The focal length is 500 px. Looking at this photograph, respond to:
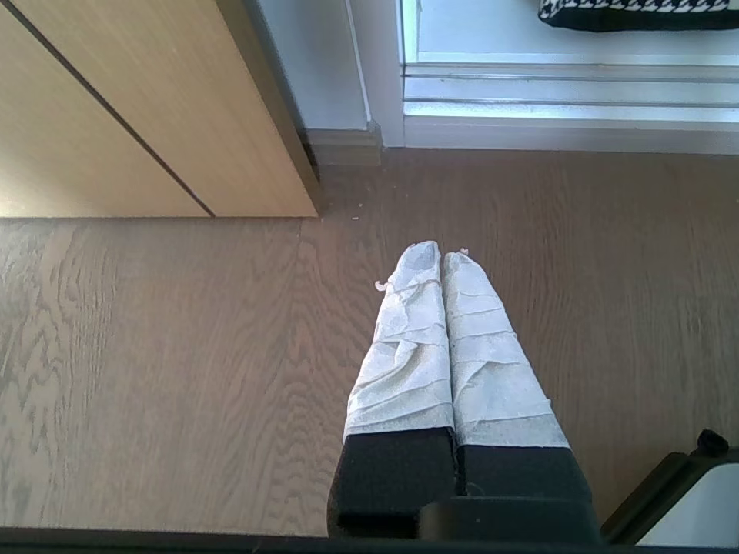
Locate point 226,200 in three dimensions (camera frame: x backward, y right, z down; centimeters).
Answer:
(-67.8, -19.0, -10.2)

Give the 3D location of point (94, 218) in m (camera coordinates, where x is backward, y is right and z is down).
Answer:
(-0.767, -0.412, -0.087)

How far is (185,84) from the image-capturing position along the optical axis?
450 mm

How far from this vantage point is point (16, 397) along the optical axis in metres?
0.697

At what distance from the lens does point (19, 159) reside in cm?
59.0

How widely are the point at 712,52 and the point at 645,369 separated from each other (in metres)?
0.459

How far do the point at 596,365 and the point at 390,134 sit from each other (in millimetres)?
433

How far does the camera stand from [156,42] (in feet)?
1.321

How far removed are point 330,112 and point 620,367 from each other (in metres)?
0.508

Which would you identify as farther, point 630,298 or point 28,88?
point 630,298

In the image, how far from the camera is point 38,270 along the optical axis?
750 mm

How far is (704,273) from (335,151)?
54.6cm

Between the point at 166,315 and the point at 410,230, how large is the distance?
14.37 inches

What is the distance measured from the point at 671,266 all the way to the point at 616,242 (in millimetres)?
79

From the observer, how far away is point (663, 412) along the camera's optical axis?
62.1 cm

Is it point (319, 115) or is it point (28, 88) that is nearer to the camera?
point (28, 88)

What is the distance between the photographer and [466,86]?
714mm

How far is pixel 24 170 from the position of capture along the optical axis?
614 millimetres

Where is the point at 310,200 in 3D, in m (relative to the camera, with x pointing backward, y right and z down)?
(-0.674, -0.078, -0.102)

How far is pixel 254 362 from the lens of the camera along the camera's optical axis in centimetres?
68.3

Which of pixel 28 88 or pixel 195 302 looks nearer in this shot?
pixel 28 88
